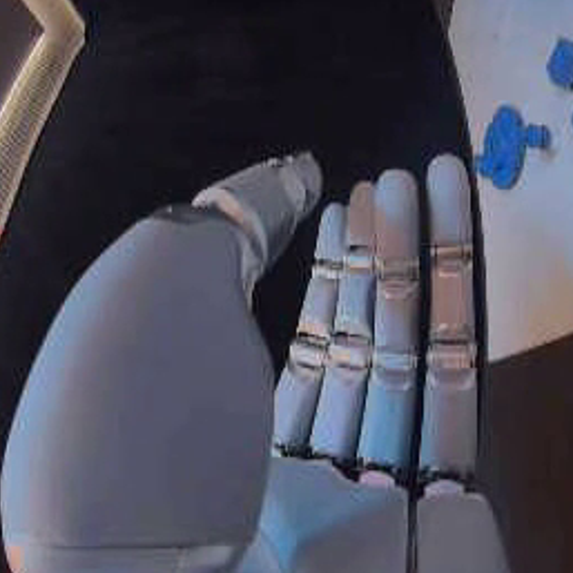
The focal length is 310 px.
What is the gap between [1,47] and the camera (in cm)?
109.1

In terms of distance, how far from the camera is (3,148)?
117.1 cm

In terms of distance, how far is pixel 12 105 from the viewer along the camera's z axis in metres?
1.18

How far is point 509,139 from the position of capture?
22.5 cm

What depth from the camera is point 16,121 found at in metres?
1.22
